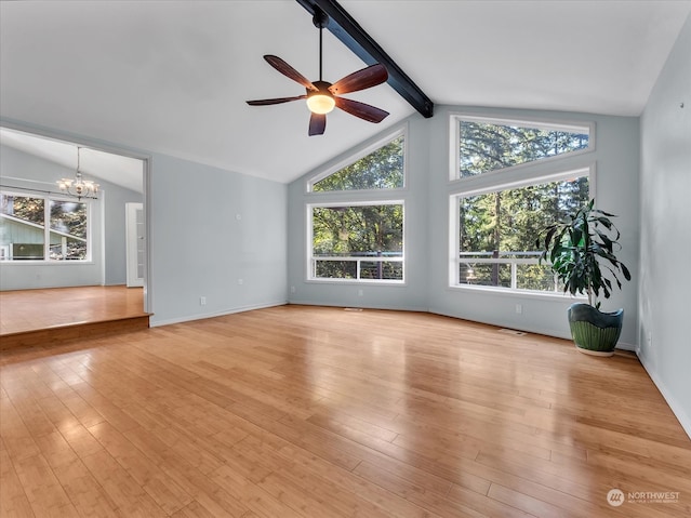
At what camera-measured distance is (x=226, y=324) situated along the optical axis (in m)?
4.60

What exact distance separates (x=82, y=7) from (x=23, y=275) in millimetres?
7698

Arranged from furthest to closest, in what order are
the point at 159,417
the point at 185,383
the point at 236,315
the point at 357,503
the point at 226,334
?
1. the point at 236,315
2. the point at 226,334
3. the point at 185,383
4. the point at 159,417
5. the point at 357,503

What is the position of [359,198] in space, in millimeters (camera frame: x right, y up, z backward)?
(270, 1156, -5887)

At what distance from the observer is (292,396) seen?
2287 mm

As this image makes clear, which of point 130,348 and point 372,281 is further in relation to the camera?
point 372,281

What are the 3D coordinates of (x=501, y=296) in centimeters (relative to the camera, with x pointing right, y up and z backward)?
(223, -54, -440)

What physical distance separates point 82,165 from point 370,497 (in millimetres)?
9706

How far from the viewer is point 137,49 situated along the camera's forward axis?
292cm

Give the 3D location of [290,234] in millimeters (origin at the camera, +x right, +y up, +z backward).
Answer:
(-1165, 523, -6510)

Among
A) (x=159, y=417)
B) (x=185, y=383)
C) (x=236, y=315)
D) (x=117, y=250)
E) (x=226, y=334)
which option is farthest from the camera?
(x=117, y=250)

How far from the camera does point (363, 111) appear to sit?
3.05 meters

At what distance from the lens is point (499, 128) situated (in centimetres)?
452

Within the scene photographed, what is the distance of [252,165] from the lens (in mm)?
5504

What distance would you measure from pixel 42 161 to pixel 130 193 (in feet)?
6.01

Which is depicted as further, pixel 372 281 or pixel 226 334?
pixel 372 281

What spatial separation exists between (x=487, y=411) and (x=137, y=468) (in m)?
2.04

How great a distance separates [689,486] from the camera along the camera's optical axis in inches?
54.8

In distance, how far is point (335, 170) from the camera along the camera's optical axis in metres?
6.17

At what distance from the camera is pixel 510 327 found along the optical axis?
14.0 ft

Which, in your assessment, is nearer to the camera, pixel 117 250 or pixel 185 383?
pixel 185 383

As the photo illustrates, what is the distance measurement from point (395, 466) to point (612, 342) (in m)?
2.90

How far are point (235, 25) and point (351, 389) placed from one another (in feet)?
11.4
